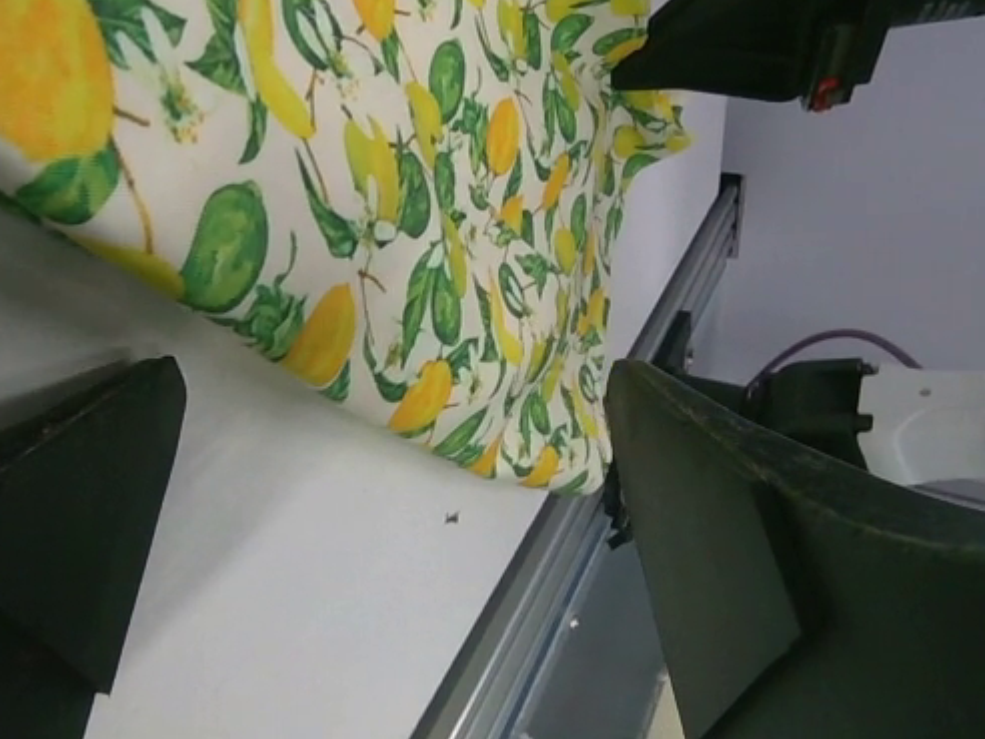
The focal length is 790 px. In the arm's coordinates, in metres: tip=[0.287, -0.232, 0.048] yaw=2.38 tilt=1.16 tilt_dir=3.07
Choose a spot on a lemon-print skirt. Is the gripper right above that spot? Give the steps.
Lemon-print skirt: pixel (283, 49)
Where the gripper would land: (316, 359)
Gap right in the image: about 0.004 m
Gap up in the image: about 0.061 m
Image right, in the arm's axes = (cos(yaw), sin(yaw)) = (cos(2.38), sin(2.38)) = (-0.724, 0.690)
Image up, in the arm's axes = (-sin(yaw), cos(yaw)) = (-0.690, -0.724)
Move = gap right * image right + gap up * image up = 0.004 * (-0.724, 0.690) + 0.061 * (-0.690, -0.724) = (-0.045, -0.041) m
Goal = tip + move = (0.287, -0.232) + (-0.045, -0.041) = (0.242, -0.273) m
Distance to move = sqrt((-0.045)^2 + (-0.041)^2) = 0.061 m
Lined up (within 0.02 m)? 0.061 >= 0.02, so no
